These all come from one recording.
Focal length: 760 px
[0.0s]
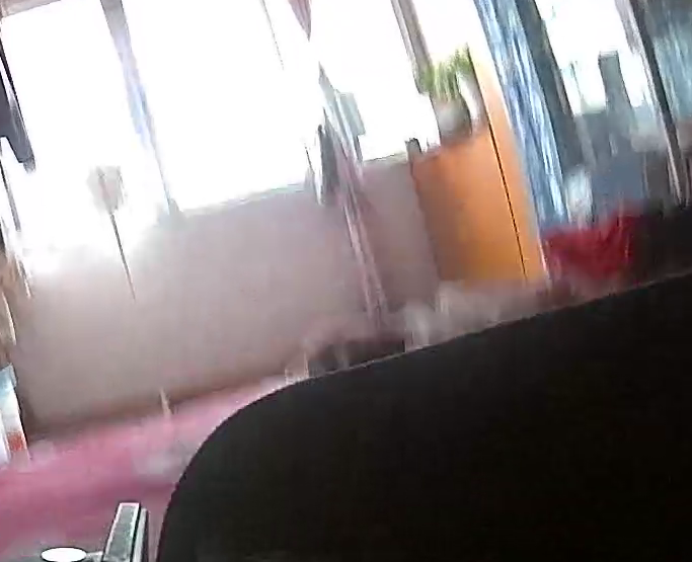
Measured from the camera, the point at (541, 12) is 2.29 m away.
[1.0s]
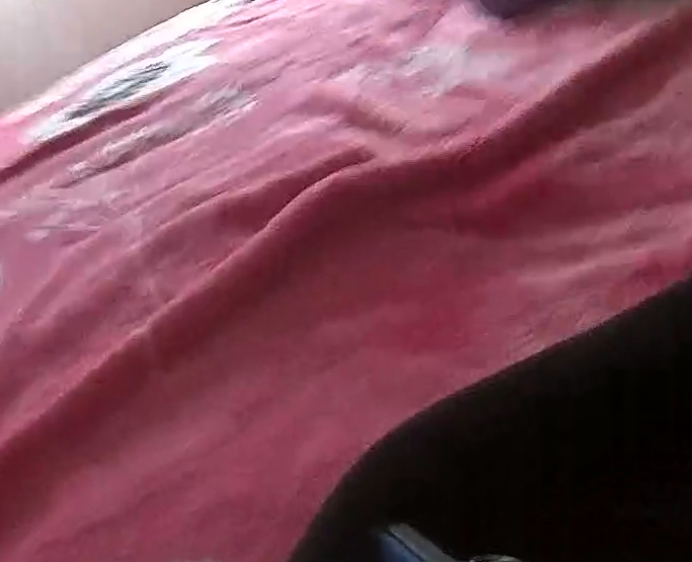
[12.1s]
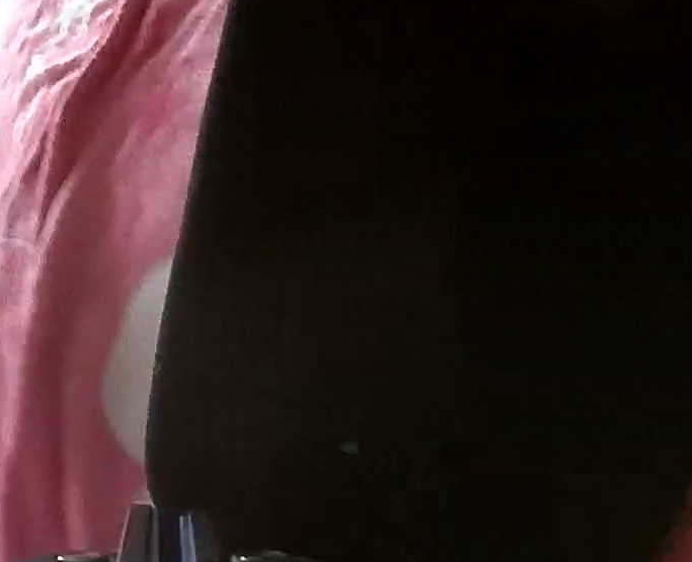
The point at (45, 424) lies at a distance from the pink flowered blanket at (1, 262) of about 0.14 m.
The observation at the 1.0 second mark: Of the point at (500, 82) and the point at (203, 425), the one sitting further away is the point at (500, 82).
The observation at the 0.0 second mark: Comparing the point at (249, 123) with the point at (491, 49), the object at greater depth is the point at (249, 123).
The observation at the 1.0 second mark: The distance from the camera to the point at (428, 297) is 0.28 m.
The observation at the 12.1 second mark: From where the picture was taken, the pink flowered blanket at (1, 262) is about 0.43 m away.
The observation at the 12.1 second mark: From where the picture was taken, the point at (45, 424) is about 0.34 m away.
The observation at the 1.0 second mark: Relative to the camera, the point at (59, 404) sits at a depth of 0.28 m.
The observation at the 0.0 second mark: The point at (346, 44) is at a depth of 3.79 m.
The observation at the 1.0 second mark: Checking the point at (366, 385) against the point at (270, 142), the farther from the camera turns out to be the point at (270, 142).
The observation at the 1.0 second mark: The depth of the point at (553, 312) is 0.25 m.
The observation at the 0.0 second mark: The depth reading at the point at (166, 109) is 3.62 m.
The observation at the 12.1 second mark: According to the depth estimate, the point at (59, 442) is 0.33 m from the camera.
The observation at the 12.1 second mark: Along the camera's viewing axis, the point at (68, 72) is 0.50 m out.
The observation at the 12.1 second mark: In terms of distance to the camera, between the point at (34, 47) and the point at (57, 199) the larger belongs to the point at (34, 47).
